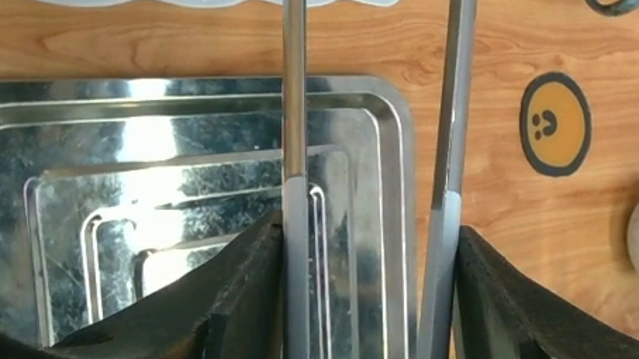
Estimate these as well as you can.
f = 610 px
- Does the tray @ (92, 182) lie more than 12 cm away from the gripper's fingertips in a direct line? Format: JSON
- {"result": true}
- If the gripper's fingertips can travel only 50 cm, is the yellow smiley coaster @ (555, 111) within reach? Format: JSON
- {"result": true}
